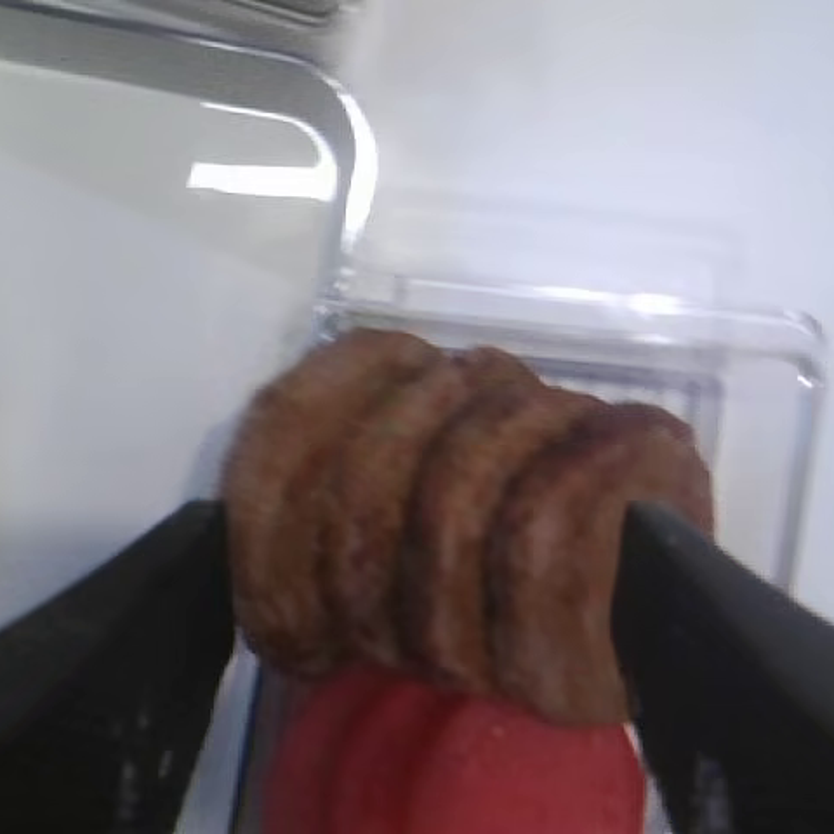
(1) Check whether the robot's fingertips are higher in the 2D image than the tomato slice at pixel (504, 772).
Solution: yes
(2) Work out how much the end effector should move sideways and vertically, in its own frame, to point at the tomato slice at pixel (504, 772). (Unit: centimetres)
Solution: 2.3 right / 11.8 down
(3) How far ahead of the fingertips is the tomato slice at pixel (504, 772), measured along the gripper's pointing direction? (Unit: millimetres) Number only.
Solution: 77
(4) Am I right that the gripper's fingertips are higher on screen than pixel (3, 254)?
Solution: no
